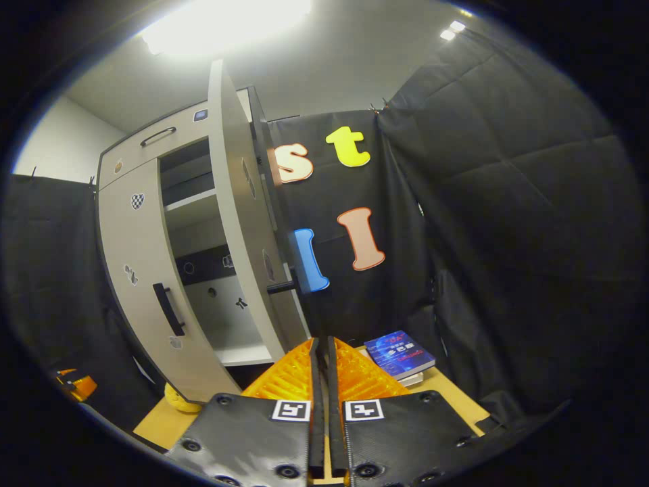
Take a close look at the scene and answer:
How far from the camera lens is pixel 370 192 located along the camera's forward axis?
1.030 m

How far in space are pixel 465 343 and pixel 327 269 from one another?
0.796 m

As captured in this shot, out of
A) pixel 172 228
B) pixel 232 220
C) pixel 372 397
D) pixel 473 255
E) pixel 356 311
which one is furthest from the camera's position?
pixel 356 311

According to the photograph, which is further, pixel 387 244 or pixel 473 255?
pixel 387 244

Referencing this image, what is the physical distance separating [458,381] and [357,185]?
1304 millimetres

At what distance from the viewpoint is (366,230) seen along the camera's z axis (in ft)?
3.323

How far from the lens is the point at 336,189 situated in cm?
99.8

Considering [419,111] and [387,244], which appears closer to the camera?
[419,111]

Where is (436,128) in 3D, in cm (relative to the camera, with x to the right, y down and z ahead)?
(43.5, -50.9, 65.3)

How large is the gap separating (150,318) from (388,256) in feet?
3.334

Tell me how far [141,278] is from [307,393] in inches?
20.99

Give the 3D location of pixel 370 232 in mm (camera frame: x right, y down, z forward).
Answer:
(222, -61, 1020)

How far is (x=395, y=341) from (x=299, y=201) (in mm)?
782

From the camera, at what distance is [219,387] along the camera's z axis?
16.32 inches

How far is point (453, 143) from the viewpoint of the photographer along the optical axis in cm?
60.1

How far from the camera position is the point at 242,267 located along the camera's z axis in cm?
16.4

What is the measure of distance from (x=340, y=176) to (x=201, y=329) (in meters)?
0.920

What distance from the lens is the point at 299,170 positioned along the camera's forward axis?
958 millimetres

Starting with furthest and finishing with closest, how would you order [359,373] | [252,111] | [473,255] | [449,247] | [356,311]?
[356,311] > [449,247] > [473,255] > [252,111] > [359,373]

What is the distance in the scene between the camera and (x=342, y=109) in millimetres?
1049

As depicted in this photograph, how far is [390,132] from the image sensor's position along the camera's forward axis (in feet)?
3.170

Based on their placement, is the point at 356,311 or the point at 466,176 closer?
the point at 466,176

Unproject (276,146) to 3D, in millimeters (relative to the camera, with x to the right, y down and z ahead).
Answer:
(-237, -545, 956)
